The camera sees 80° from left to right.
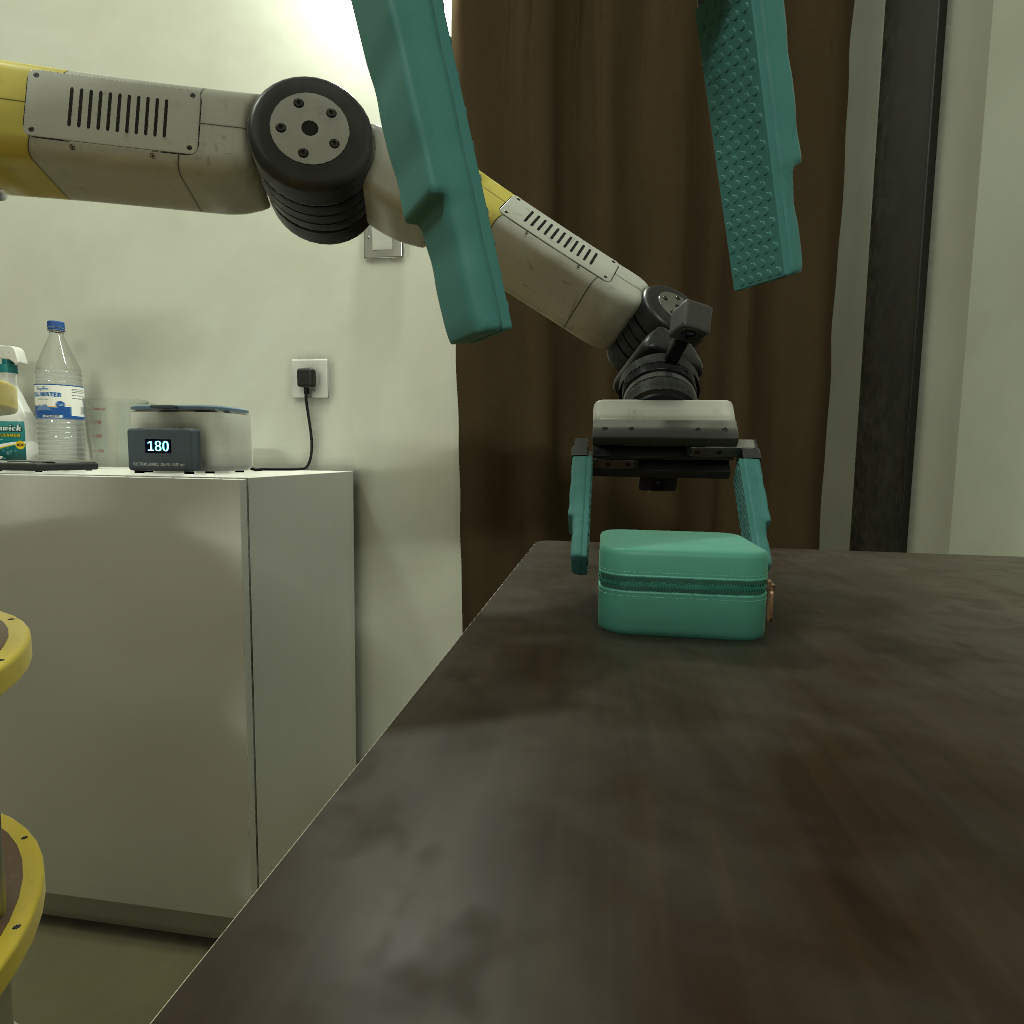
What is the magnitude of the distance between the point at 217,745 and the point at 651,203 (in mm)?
1225

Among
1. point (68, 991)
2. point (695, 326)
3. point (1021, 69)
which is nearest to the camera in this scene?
point (695, 326)

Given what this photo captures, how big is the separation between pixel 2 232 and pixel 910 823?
76.86 inches

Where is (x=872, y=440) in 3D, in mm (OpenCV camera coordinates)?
(780, -155, 1324)

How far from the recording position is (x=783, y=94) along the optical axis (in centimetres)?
20.8

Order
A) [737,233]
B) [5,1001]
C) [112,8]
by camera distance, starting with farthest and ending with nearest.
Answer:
[112,8]
[5,1001]
[737,233]

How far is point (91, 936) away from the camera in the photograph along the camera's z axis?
1.060 metres

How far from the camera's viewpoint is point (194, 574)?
3.120 feet

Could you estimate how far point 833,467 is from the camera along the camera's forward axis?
1.586 metres

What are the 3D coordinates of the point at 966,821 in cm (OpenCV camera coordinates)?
(12.8, 8.7, 17.2)

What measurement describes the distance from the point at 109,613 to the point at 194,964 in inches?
23.40

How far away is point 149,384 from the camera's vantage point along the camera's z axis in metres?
1.406

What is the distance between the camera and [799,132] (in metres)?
1.114

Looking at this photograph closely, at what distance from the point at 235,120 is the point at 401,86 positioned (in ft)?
1.510

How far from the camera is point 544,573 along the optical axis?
1.721 feet

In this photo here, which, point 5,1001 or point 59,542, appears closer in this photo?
point 5,1001

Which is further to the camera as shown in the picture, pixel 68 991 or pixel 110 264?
pixel 110 264

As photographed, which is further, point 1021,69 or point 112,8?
point 112,8

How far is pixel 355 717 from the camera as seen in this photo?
4.555 ft

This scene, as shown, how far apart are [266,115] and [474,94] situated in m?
0.819

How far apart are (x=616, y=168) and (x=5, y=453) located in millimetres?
1435

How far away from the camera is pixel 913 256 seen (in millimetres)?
1167

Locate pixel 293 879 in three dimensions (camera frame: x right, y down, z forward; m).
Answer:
(-0.052, 0.087, 0.145)
